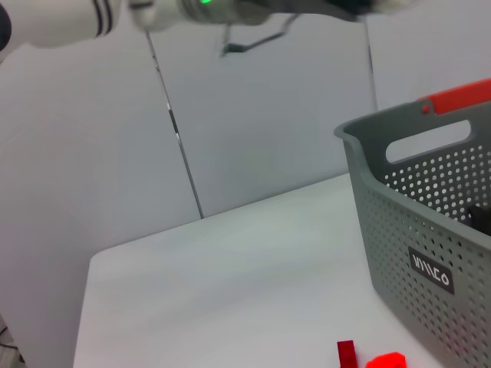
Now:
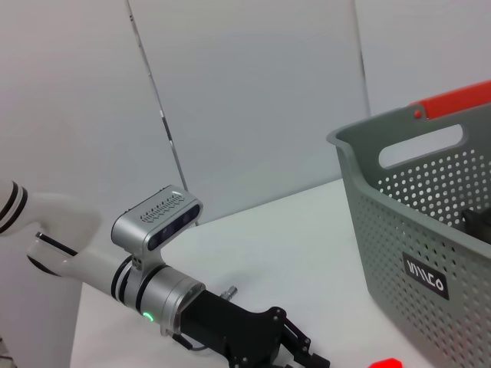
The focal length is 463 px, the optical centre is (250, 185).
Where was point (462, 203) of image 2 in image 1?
[469, 199]
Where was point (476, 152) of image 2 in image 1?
[484, 148]
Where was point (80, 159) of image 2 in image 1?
[87, 150]
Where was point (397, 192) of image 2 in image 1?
[404, 187]
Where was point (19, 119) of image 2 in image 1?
[27, 109]
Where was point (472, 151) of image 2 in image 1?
[480, 147]
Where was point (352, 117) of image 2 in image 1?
[359, 112]
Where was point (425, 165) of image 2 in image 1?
[432, 161]
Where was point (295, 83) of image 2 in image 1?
[302, 77]
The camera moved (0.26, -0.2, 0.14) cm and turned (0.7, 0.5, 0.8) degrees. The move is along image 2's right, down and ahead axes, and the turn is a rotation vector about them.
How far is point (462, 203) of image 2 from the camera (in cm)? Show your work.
Same point in image 1: (469, 199)
Lens distortion: small
Corrected for the turn = (469, 199) rotated by (-0.7, -0.5, -0.8) degrees = (464, 202)
Disparity in x = 464 - 462 = 2 px, too small to triangulate
Depth ≈ 57.9 cm
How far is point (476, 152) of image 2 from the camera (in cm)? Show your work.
Same point in image 1: (484, 148)
Lens distortion: small
Corrected for the turn = (484, 148) rotated by (-0.7, -0.5, -0.8) degrees = (478, 151)
Disparity in x = 478 - 476 = 2 px, too small to triangulate
Depth ≈ 56.4 cm
